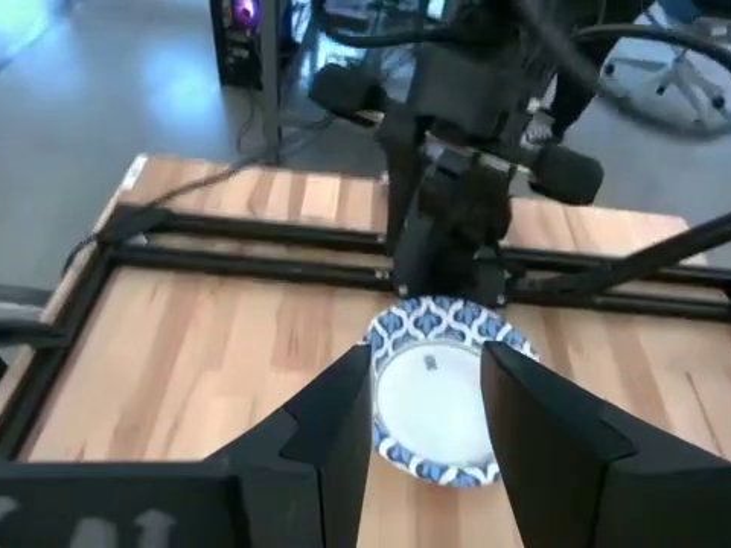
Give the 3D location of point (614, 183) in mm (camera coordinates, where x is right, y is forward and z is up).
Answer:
(1088, 2119, 396)

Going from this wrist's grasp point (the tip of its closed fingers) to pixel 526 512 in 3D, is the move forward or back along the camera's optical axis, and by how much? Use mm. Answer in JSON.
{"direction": "back", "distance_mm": 29}

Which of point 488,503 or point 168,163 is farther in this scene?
point 168,163

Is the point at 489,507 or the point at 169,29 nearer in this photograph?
the point at 489,507

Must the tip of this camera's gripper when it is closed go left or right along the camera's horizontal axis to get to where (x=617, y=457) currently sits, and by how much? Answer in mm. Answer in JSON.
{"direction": "right", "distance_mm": 17}

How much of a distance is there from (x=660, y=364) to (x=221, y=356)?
45.6cm

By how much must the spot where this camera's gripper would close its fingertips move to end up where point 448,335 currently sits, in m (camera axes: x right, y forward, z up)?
(0.071, 0.387, -0.042)

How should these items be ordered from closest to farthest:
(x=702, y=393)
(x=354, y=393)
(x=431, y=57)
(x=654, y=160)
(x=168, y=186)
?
(x=354, y=393)
(x=431, y=57)
(x=702, y=393)
(x=168, y=186)
(x=654, y=160)

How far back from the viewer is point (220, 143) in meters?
2.07

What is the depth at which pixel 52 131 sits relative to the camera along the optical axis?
2035 mm

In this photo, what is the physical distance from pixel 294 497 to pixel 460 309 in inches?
17.91

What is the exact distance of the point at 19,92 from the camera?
7.204ft

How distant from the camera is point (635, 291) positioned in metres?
0.57

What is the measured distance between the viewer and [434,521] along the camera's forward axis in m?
0.39

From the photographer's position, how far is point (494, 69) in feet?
0.96

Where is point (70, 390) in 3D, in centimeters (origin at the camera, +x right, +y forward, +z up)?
(-25.9, 43.7, -10.3)

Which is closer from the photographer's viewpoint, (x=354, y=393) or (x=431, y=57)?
(x=354, y=393)

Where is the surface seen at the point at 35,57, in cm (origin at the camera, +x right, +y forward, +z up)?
(-157.6, 239.3, 103.8)

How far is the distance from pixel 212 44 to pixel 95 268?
8.062ft

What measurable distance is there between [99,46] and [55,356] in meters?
2.62

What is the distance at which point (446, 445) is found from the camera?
43.3 cm

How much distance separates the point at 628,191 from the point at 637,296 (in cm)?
178.7

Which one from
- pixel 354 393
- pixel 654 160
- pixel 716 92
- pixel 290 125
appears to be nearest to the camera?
pixel 354 393

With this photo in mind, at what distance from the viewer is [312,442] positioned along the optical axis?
0.06 meters

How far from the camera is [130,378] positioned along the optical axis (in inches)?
17.74

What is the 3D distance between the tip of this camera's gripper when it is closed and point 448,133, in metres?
0.24

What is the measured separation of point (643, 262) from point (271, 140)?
5.629 feet
